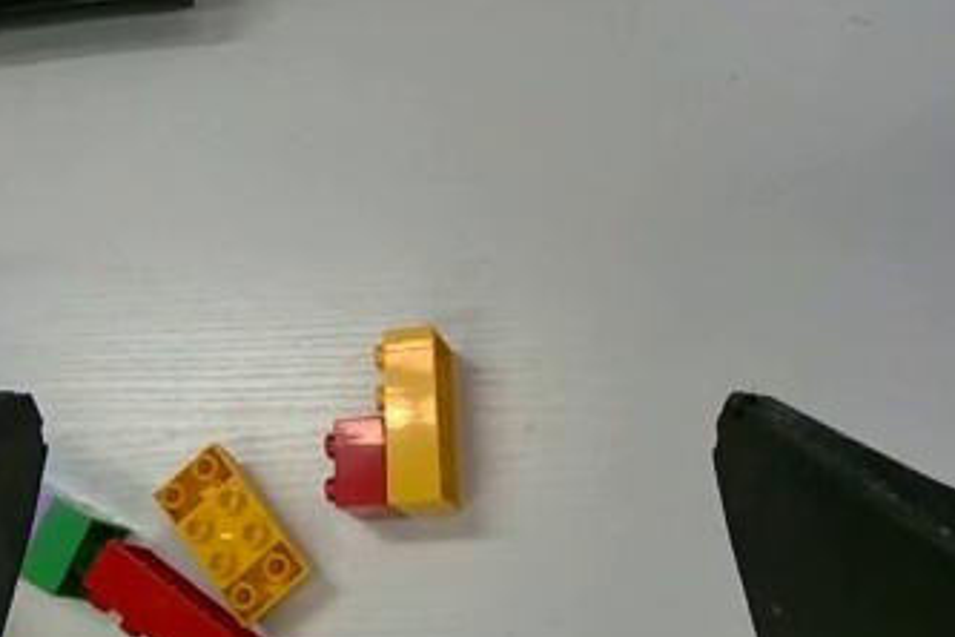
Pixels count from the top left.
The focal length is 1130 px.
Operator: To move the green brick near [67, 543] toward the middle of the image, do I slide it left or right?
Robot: right
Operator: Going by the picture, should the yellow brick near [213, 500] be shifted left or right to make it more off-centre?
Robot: left
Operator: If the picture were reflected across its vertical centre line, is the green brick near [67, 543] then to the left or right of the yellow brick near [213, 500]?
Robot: right
